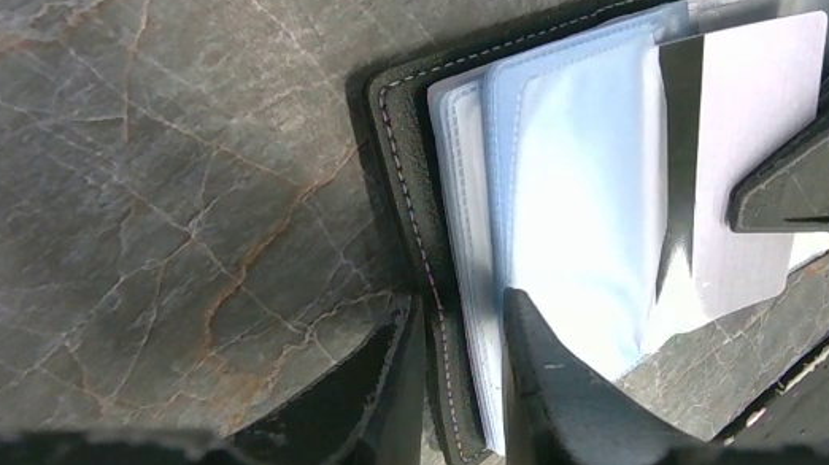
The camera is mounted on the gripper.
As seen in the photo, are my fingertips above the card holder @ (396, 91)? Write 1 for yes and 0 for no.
0
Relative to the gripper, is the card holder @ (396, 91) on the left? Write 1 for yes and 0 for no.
1
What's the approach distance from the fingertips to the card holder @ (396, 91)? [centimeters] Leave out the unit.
2.2
